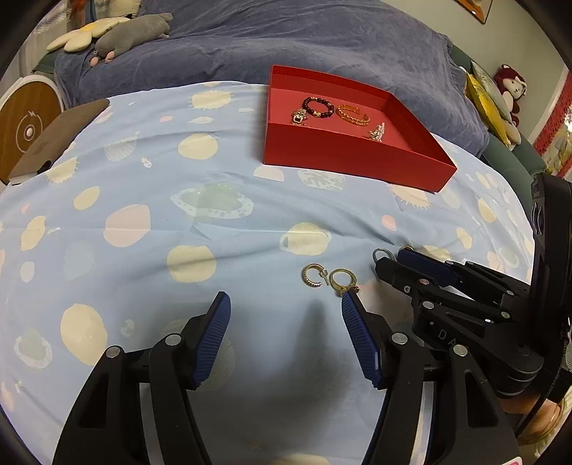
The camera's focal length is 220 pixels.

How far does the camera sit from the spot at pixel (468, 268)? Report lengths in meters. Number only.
0.132
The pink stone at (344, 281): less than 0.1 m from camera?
No.
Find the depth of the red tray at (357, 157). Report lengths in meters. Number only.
0.209
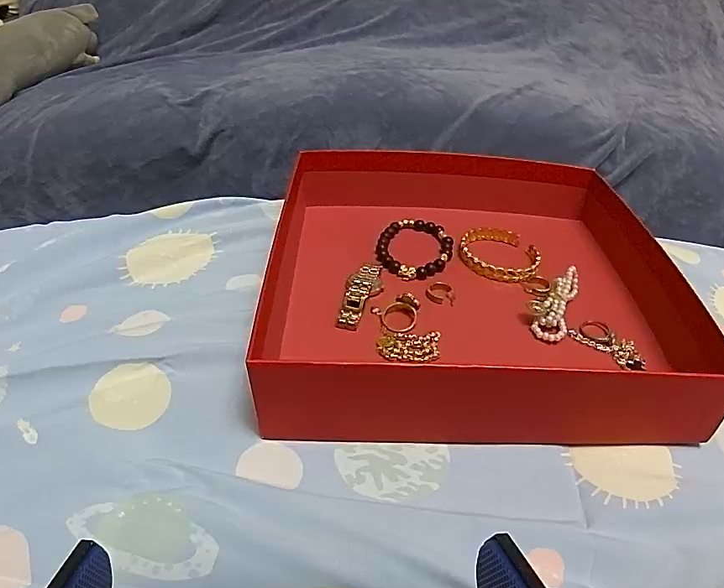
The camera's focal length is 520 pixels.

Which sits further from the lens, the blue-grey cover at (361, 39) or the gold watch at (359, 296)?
blue-grey cover
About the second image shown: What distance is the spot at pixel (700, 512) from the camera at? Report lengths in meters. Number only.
0.201
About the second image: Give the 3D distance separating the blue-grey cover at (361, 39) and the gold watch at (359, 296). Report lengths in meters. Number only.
0.911
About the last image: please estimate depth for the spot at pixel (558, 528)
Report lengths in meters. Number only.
0.195
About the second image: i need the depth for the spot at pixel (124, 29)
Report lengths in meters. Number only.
1.142
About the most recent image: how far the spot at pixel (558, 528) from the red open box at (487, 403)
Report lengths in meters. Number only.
0.063
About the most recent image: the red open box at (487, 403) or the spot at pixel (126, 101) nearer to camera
red open box at (487, 403)
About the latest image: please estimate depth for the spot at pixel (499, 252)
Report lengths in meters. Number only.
0.372
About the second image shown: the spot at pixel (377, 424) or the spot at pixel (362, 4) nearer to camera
spot at pixel (377, 424)
